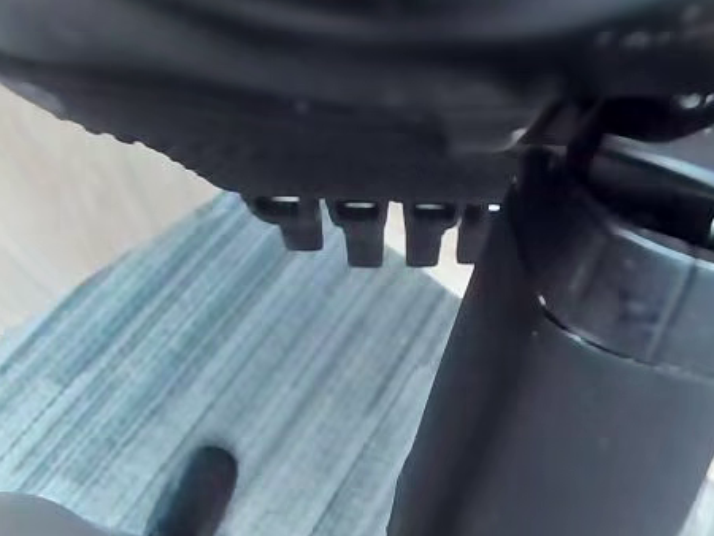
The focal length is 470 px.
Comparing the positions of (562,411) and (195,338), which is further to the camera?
(195,338)

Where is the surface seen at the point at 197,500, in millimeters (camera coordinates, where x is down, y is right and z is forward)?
(252, -172, 517)

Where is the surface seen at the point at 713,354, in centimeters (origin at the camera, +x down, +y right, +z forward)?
(0.7, 3.1, 3.7)

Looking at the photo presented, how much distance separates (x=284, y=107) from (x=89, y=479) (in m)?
0.612

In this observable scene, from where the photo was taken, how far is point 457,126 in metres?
0.054

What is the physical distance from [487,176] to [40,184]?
43.8 cm

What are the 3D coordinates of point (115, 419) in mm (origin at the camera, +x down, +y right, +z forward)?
(172, -269, 564)

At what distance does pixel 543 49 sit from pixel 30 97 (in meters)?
0.053

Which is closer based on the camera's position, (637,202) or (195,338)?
(637,202)

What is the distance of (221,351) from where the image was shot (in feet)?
1.995

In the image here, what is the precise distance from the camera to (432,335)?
2.166 feet

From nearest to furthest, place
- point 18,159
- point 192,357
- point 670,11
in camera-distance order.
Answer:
1. point 670,11
2. point 18,159
3. point 192,357

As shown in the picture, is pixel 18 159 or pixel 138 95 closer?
pixel 138 95

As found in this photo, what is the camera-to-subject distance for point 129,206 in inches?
20.72

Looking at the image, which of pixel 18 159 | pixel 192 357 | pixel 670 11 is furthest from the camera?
pixel 192 357

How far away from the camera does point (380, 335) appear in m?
0.648

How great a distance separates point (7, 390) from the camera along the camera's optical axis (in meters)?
0.560

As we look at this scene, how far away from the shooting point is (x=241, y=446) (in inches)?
22.49

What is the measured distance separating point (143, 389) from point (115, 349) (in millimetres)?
56

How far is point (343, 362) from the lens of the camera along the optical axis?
0.626 meters

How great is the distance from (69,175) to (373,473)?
43.7 centimetres

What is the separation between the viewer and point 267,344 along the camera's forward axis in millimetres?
620

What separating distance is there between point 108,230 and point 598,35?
55.5cm
